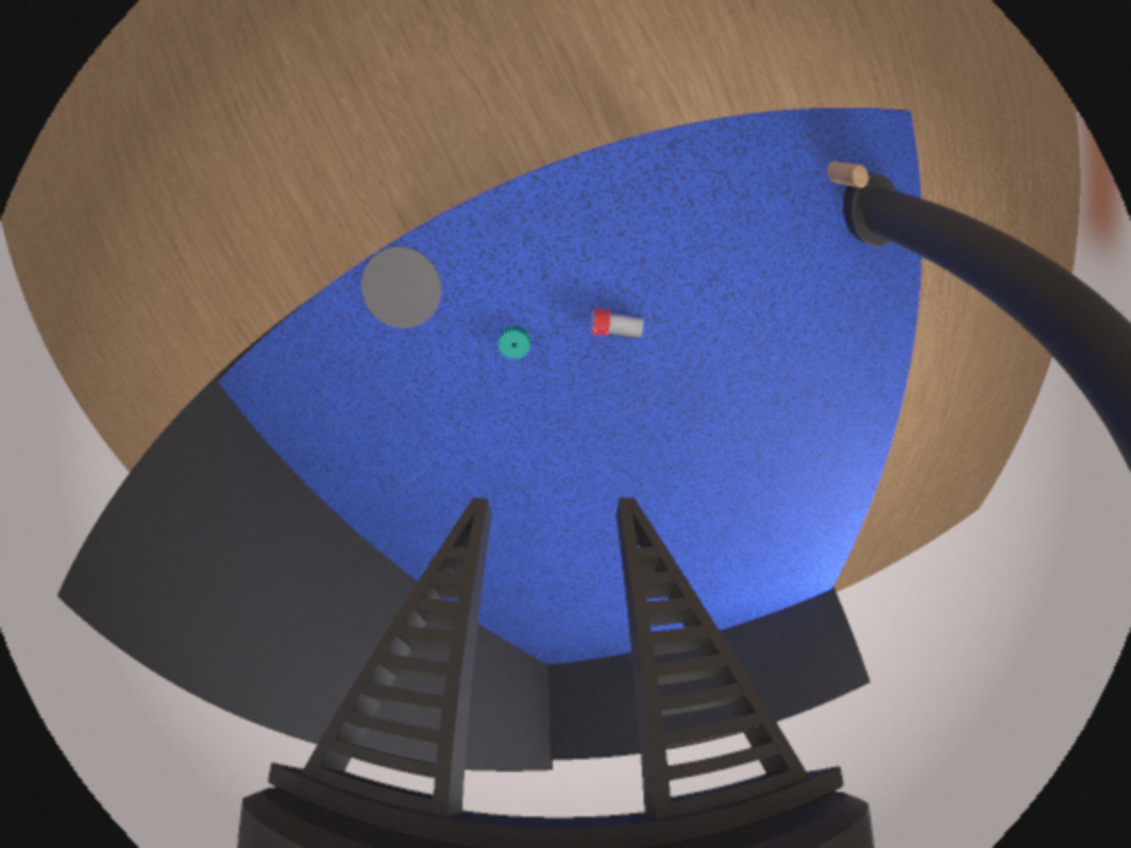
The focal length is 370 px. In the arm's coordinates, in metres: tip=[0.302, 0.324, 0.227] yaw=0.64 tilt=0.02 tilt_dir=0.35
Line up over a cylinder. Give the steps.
Cylinder: pixel (847, 174)
Going straight down, the gripper lands at: (551, 266)
Error right in the image ≈ 0.292 m
Error up in the image ≈ 0.139 m
Image right, in the arm's axes = (cos(yaw), sin(yaw)) = (cos(0.64), sin(0.64)) = (0.802, 0.597)
Image up, in the arm's axes = (-sin(yaw), cos(yaw)) = (-0.597, 0.802)
Move = error right × image right + error up × image up = 0.292 × (0.802, 0.597) + 0.139 × (-0.597, 0.802) = (0.151, 0.286) m
Target = tip + move = (0.302, 0.324) + (0.151, 0.286) = (0.453, 0.610) m
Distance to move = √(0.151² + 0.286²) = 0.323 m
Lined up before the move (within 0.02 m)? 0.323 ≥ 0.02, so no
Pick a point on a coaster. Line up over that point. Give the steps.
Coaster: pixel (402, 287)
Going straight down, the gripper lands at: (551, 266)
Error right in the image ≈ -0.154 m
Error up in the image ≈ -0.010 m
Image right, in the arm's axes = (cos(yaw), sin(yaw)) = (cos(0.64), sin(0.64)) = (0.802, 0.597)
Image up, in the arm's axes = (-sin(yaw), cos(yaw)) = (-0.597, 0.802)
Move = error right × image right + error up × image up = -0.154 × (0.802, 0.597) + (-0.010) × (-0.597, 0.802) = (-0.118, -0.100) m
Target = tip + move = (0.302, 0.324) + (-0.118, -0.100) = (0.184, 0.224) m
Distance to move = √((-0.118)² + (-0.100)²) = 0.155 m
Lined up before the move (within 0.02 m)? 0.155 ≥ 0.02, so no
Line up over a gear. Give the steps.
Gear: pixel (515, 341)
Going straight down, the gripper lands at: (551, 266)
Error right in the image ≈ -0.039 m
Error up in the image ≈ -0.076 m
Image right, in the arm's axes = (cos(yaw), sin(yaw)) = (cos(0.64), sin(0.64)) = (0.802, 0.597)
Image up, in the arm's axes = (-sin(yaw), cos(yaw)) = (-0.597, 0.802)
Move = error right × image right + error up × image up = -0.039 × (0.802, 0.597) + (-0.076) × (-0.597, 0.802) = (0.014, -0.084) m
Target = tip + move = (0.302, 0.324) + (0.014, -0.084) = (0.316, 0.240) m
Distance to move = √(0.014² + (-0.084)²) = 0.085 m
Lined up before the move (within 0.02 m)? 0.085 ≥ 0.02, so no
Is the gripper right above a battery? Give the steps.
Battery: pixel (615, 324)
Going straight down, the gripper lands at: (551, 266)
Error right in the image ≈ 0.062 m
Error up in the image ≈ -0.052 m
Image right, in the arm's axes = (cos(yaw), sin(yaw)) = (cos(0.64), sin(0.64)) = (0.802, 0.597)
Image up, in the arm's axes = (-sin(yaw), cos(yaw)) = (-0.597, 0.802)
Move = error right × image right + error up × image up = 0.062 × (0.802, 0.597) + (-0.052) × (-0.597, 0.802) = (0.081, -0.005) m
Target = tip + move = (0.302, 0.324) + (0.081, -0.005) = (0.383, 0.319) m
Distance to move = √(0.081² + (-0.005)²) = 0.081 m
Lined up (within 0.02 m)? 0.081 ≥ 0.02, so no
